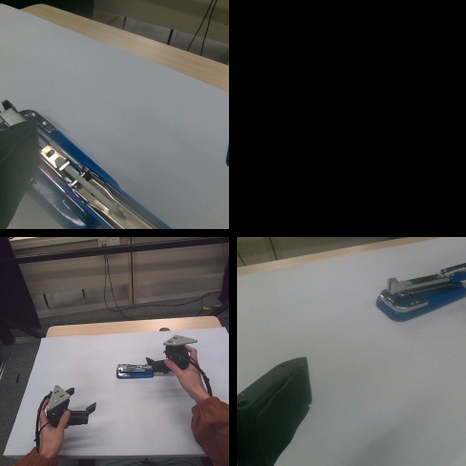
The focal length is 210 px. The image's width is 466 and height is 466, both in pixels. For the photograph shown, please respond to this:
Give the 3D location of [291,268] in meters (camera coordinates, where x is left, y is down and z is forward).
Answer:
(0.100, -0.143, 0.375)

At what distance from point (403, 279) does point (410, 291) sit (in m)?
0.090

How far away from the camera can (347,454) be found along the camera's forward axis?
0.474 feet

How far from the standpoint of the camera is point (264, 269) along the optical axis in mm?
431

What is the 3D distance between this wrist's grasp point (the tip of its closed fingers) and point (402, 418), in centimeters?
6.7

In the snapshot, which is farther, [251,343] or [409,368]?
[251,343]

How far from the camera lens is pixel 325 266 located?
378 millimetres

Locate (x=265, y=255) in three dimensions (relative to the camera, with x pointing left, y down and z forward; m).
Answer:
(0.519, -0.588, 1.367)

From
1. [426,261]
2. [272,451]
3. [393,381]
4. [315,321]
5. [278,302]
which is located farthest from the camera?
[426,261]

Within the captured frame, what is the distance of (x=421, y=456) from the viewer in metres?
0.137

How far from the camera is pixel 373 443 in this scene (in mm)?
147

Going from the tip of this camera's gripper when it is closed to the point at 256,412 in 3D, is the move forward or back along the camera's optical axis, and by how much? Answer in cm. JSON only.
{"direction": "back", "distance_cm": 4.8}

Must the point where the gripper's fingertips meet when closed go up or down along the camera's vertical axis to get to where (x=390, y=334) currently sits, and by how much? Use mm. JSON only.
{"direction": "up", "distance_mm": 27}

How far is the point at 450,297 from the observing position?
0.269 m

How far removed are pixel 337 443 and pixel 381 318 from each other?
0.516 ft

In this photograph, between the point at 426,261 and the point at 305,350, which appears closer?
the point at 305,350

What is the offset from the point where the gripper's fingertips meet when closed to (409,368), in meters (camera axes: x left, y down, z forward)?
(-0.028, 0.009, 0.085)

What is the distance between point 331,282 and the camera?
0.332 m

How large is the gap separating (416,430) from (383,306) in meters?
0.162

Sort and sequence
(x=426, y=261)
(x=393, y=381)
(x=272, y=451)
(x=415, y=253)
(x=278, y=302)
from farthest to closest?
(x=415, y=253)
(x=426, y=261)
(x=278, y=302)
(x=393, y=381)
(x=272, y=451)

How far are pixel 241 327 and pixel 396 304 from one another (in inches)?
7.18

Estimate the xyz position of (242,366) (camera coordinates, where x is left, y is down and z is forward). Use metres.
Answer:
(0.101, 0.014, 0.214)

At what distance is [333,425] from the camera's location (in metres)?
0.161

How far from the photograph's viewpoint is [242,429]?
62 millimetres

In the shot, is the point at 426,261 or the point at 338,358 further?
the point at 426,261

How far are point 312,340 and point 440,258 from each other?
12.65 inches
